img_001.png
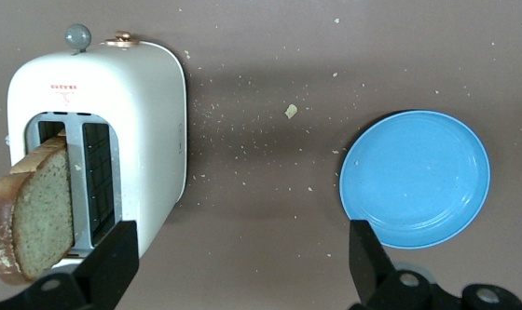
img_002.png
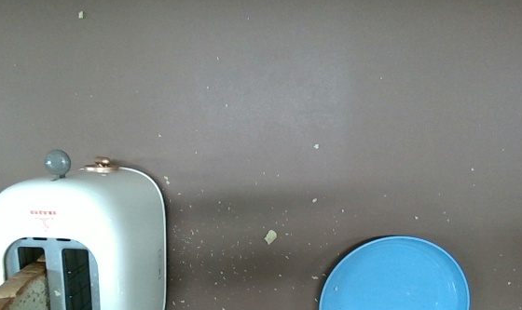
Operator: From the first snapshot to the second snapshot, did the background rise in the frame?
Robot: no
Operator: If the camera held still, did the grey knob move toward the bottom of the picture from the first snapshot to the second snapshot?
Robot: yes
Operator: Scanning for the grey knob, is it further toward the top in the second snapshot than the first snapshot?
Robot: no
